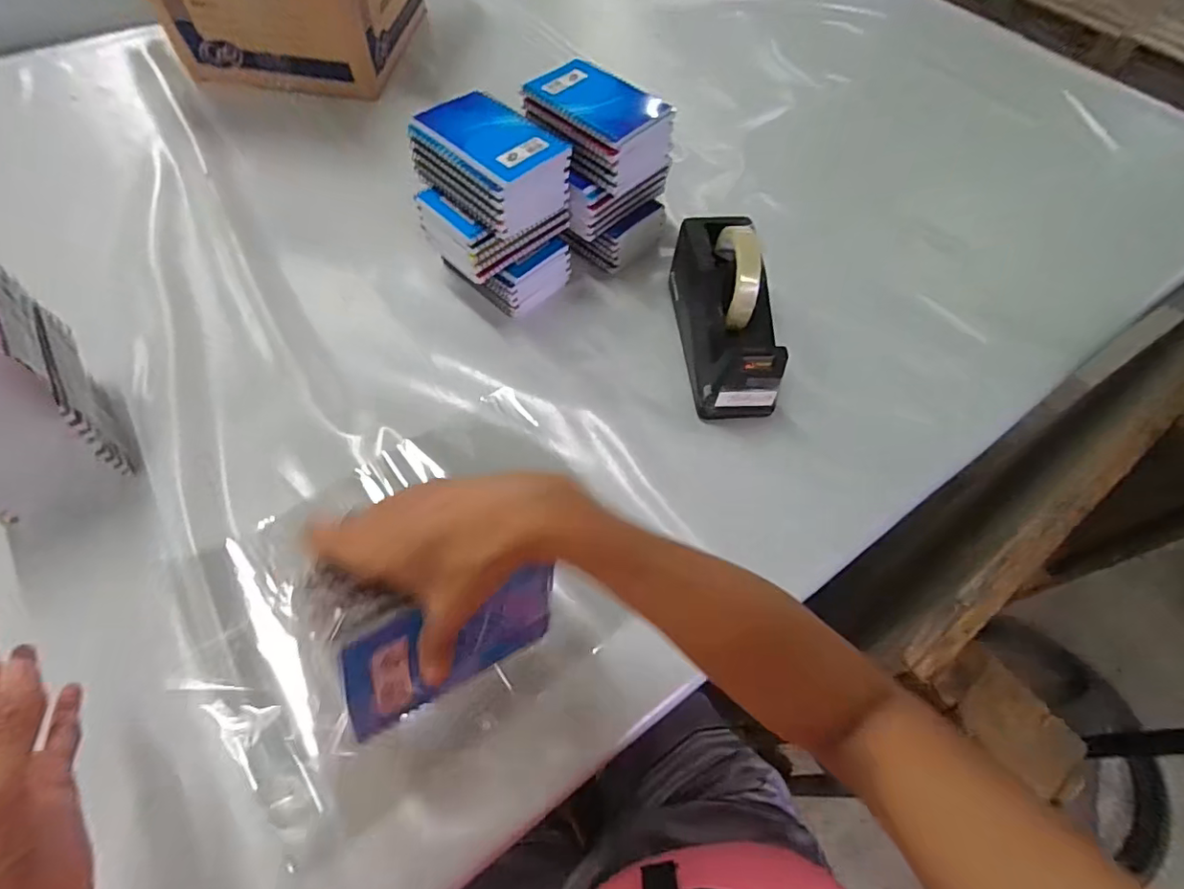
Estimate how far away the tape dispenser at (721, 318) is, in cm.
55.8
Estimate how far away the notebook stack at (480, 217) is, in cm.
57.0
